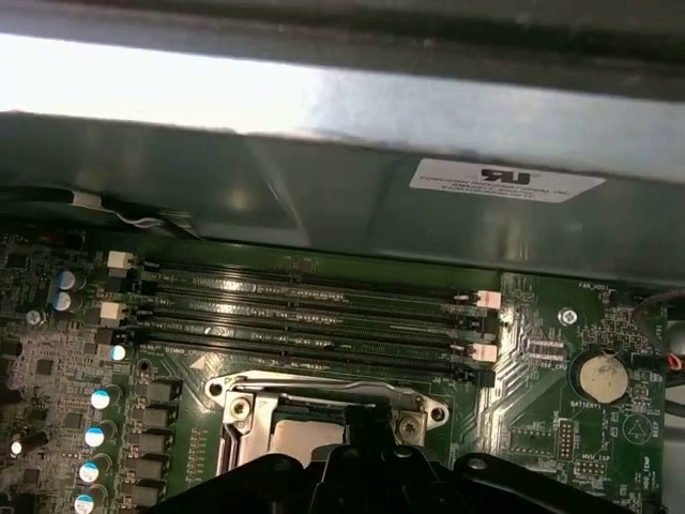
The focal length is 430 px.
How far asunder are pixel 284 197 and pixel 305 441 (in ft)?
0.351

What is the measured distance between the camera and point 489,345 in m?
0.163

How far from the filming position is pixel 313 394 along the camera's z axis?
17.6cm

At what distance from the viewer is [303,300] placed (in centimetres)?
18.1

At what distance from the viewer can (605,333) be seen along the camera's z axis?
0.181m

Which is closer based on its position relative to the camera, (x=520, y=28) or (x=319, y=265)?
(x=520, y=28)

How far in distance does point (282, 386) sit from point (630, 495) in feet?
0.499

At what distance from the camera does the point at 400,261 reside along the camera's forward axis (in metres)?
0.178

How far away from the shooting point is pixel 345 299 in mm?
181

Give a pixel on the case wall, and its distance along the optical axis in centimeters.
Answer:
(321, 193), 9.8 centimeters

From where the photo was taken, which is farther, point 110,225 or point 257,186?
point 110,225

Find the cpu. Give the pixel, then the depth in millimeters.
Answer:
(305, 439), 170 millimeters

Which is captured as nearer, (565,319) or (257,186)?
(257,186)

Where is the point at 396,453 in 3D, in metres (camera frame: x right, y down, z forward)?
(0.016, 0.053, 0.117)

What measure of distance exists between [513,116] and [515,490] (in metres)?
0.092

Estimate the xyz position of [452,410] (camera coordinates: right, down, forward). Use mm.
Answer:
(47, 63, 178)

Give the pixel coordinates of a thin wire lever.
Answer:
(321,383)

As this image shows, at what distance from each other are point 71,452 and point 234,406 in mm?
73

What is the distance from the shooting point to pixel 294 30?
0.036 metres

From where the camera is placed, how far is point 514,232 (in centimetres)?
11.2
